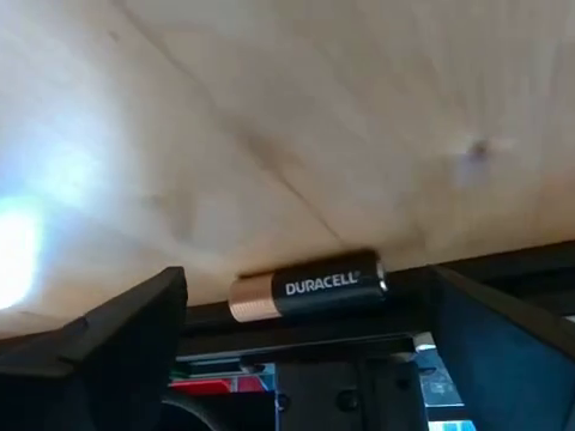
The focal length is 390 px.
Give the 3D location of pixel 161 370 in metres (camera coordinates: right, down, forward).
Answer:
(-0.027, 0.033, 0.082)

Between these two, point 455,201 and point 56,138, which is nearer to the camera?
point 56,138

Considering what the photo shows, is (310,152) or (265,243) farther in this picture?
(265,243)

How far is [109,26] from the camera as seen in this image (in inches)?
1.86

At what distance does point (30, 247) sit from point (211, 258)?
0.050 meters

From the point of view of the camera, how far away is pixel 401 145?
0.232 feet

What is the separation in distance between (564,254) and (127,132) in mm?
117

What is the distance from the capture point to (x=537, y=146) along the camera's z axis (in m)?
0.073

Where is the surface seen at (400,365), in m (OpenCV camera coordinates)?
(0.039, 0.052, 0.136)

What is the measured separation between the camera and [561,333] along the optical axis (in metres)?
0.069

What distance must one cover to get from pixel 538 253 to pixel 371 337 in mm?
55

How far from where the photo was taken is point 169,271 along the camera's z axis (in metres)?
0.090

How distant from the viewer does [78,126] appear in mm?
63

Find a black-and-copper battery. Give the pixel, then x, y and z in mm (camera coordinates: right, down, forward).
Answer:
(308,287), at (6, 22, 119)

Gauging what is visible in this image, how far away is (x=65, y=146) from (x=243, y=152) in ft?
0.103

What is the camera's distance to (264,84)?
5.7cm

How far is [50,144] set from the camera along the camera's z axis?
66 mm
